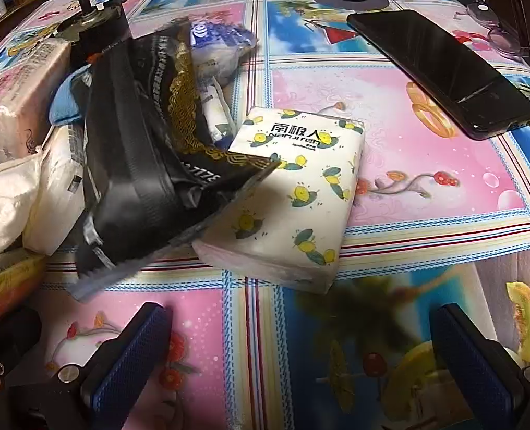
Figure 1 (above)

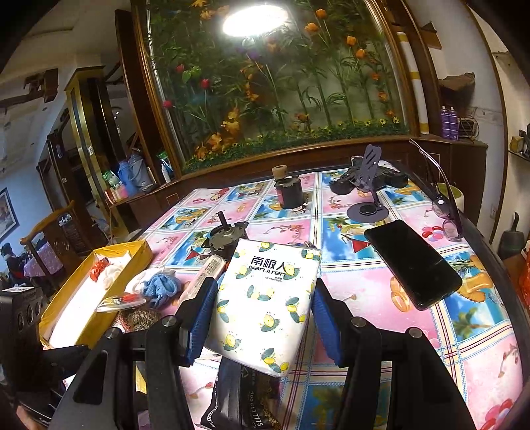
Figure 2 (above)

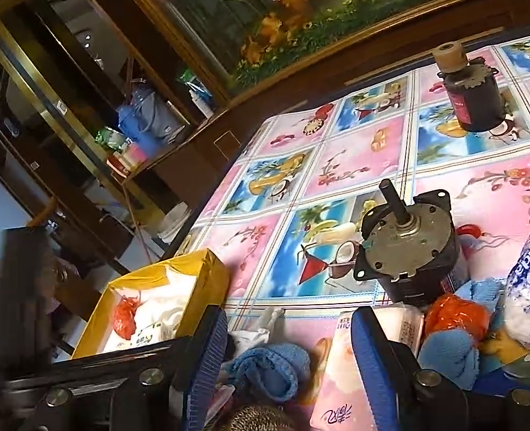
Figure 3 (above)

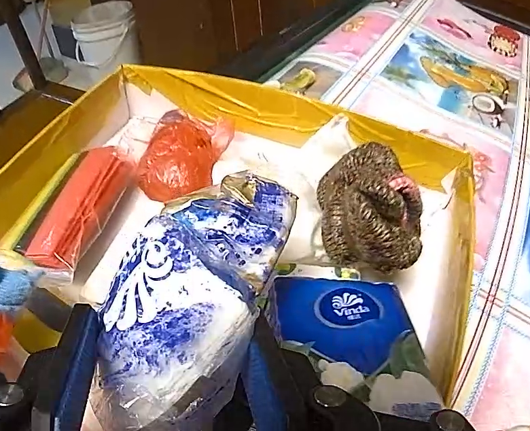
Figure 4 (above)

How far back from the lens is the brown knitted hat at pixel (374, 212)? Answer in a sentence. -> That's 5.8 inches.
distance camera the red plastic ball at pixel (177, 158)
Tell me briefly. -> About 8.4 inches.
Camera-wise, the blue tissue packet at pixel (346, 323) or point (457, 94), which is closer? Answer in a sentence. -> The blue tissue packet at pixel (346, 323) is closer.
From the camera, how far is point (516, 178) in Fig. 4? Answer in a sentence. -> Its depth is about 10.4 inches.
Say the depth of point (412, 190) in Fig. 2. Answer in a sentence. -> The depth is 14.1 inches.
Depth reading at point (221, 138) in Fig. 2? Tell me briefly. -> Somewhere near 53.5 inches.
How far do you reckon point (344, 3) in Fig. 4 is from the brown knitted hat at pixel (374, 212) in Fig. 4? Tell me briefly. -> Straight line: 16.0 inches.
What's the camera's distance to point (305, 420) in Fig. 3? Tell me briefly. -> Approximately 7.6 inches.
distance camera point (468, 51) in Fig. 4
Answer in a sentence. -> Its depth is about 15.7 inches.
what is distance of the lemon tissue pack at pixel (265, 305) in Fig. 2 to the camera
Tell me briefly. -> About 4.0 inches.
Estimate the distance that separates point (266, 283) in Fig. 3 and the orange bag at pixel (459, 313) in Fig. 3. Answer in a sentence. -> I'd say 8.4 inches.
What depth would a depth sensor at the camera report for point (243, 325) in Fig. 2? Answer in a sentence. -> It's roughly 3.8 inches from the lens.
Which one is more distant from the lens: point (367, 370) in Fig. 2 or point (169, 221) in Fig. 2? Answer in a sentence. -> Point (169, 221) in Fig. 2 sits farther back.
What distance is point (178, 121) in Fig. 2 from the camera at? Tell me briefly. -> Depth: 54.4 inches.
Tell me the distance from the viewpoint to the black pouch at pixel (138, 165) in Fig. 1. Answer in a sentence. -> It's about 3.3 inches away.
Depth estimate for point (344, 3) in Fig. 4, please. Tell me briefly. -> About 18.0 inches from the camera.
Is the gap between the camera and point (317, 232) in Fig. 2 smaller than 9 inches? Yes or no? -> no
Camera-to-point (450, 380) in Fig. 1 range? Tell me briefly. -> Depth: 3.6 inches.
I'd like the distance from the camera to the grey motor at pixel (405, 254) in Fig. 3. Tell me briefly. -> Close to 6.9 inches.
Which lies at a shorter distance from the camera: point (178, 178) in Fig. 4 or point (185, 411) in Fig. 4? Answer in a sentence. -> It looks like point (185, 411) in Fig. 4 is nearer.
